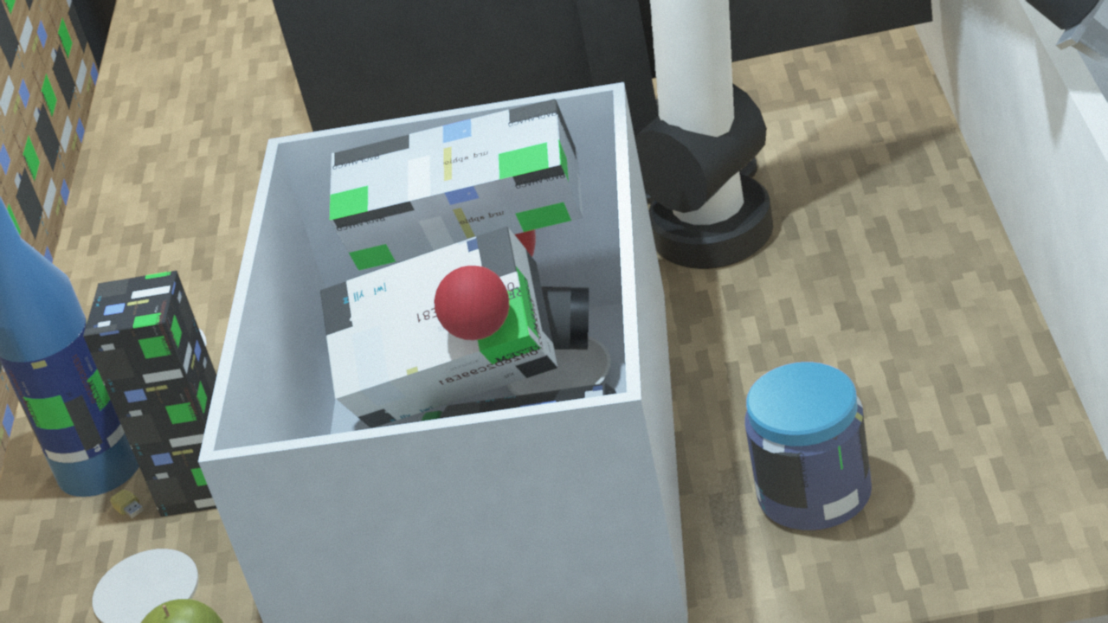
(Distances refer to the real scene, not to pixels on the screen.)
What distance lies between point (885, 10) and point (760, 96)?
176 mm

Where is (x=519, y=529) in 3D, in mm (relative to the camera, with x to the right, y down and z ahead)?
(-24, 150, 1330)

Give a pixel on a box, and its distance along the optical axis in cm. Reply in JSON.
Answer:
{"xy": [410, 343], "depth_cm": 148.7}

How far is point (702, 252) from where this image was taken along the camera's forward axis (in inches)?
67.23

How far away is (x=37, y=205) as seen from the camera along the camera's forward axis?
2425mm

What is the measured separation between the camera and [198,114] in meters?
2.12

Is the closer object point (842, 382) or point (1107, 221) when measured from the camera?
point (1107, 221)

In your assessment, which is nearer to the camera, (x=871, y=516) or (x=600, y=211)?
(x=871, y=516)

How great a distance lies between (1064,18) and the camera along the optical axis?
128.3 centimetres

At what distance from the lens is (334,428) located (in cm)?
163.9

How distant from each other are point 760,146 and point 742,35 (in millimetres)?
152

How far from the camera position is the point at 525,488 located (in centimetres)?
130.7

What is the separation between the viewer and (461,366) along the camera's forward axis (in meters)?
1.48

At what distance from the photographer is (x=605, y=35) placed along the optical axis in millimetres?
1769

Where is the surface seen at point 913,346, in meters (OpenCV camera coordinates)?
(0.296, 0.029, 1.588)

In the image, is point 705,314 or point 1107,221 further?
point 705,314

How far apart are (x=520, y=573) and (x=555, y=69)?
2.028ft

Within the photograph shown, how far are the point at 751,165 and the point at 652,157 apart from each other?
0.17 metres
